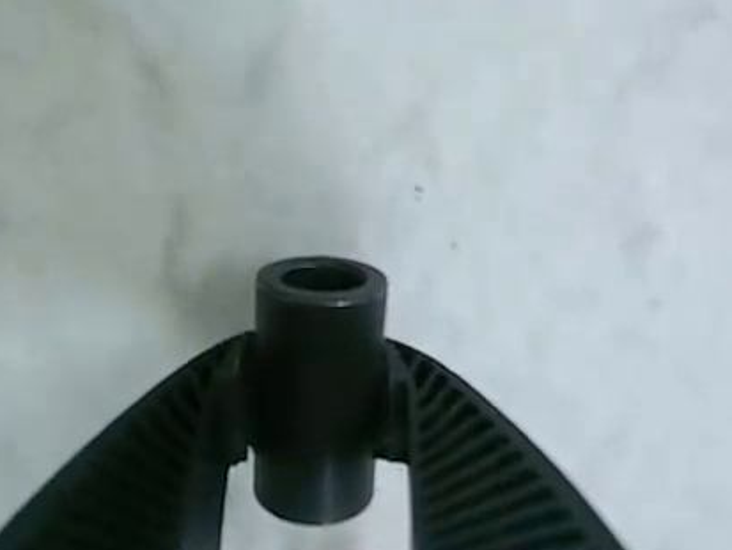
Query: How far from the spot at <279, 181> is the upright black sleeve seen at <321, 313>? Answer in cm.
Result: 3.1 cm
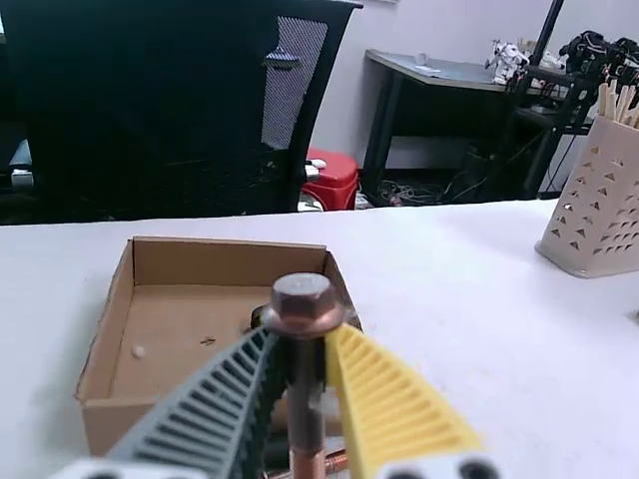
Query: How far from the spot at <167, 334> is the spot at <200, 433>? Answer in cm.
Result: 32.0 cm
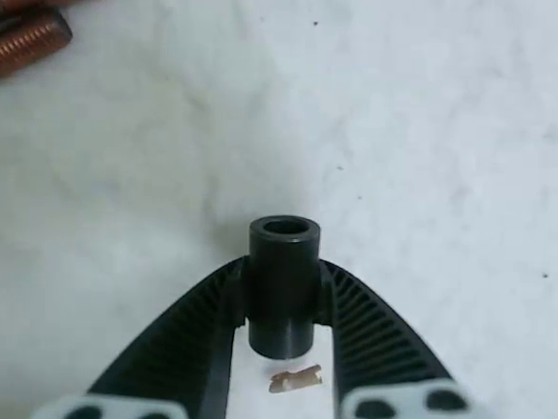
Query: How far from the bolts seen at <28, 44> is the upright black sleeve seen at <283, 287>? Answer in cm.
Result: 9.5 cm
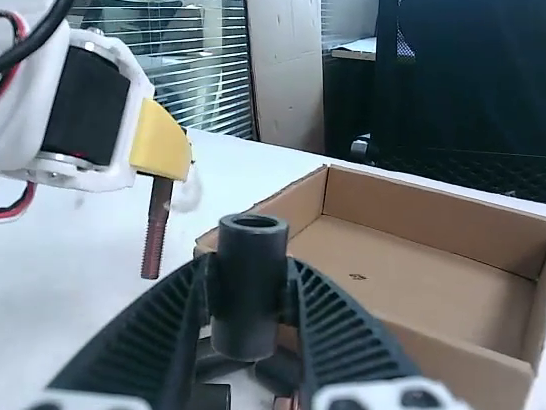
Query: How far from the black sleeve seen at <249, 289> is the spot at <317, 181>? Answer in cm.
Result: 22.4 cm
